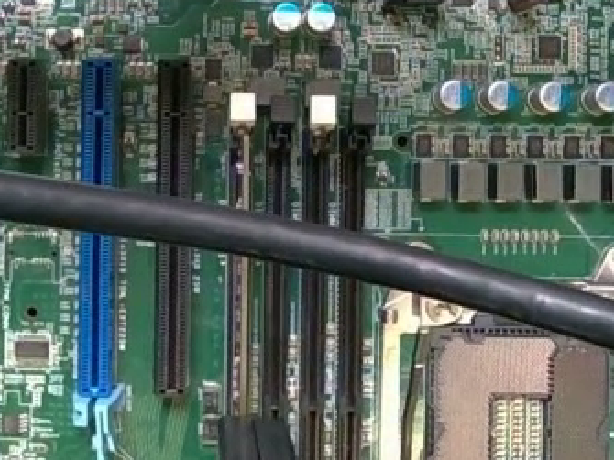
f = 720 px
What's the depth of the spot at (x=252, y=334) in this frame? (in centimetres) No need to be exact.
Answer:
It's about 20 centimetres away.
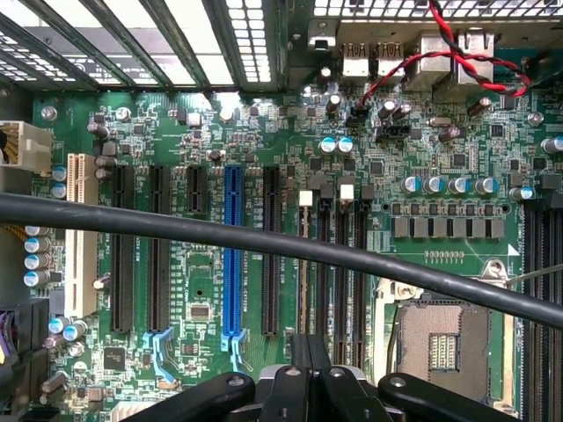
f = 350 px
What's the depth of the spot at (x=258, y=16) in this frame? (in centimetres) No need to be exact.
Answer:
It's about 12 centimetres away.
